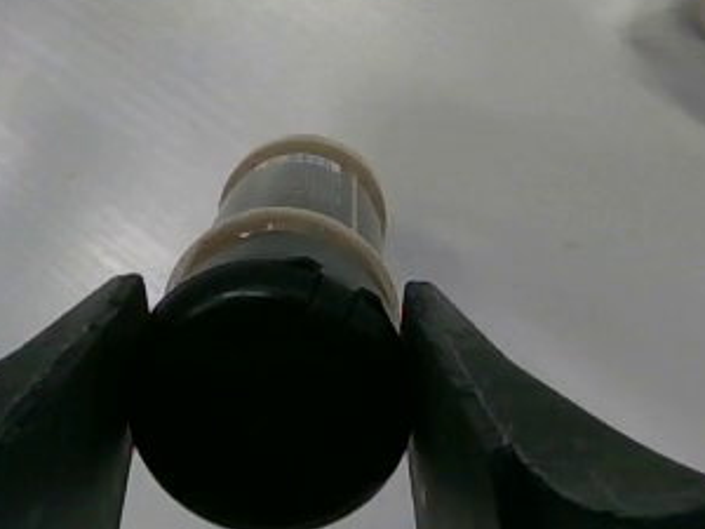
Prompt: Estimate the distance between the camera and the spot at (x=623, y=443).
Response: 8.7 centimeters.

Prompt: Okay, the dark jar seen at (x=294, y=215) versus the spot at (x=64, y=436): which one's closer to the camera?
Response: The spot at (x=64, y=436).

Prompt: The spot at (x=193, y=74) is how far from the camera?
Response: 30.4 centimeters.

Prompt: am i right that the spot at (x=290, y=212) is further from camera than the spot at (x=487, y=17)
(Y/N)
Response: N.

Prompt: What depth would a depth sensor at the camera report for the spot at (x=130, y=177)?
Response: 31.0 centimeters.

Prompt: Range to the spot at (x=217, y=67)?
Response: 30.3 centimeters.

